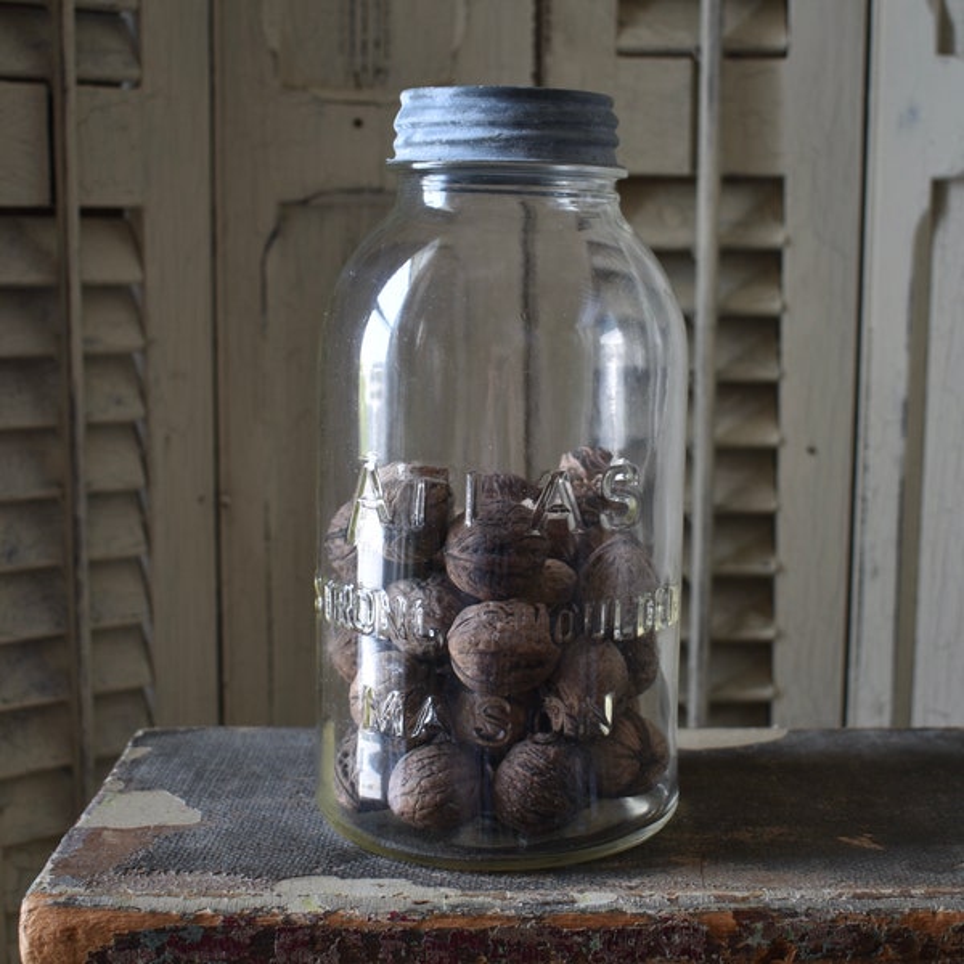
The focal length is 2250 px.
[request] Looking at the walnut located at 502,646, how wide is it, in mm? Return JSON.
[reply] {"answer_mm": 31}
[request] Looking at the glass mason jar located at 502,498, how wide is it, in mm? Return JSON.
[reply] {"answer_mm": 112}
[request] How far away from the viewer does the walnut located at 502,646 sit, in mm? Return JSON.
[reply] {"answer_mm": 663}
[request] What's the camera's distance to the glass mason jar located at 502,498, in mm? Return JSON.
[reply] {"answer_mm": 681}
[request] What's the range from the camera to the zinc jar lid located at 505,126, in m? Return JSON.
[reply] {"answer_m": 0.665}
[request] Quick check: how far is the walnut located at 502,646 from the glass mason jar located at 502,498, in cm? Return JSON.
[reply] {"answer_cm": 4.7}
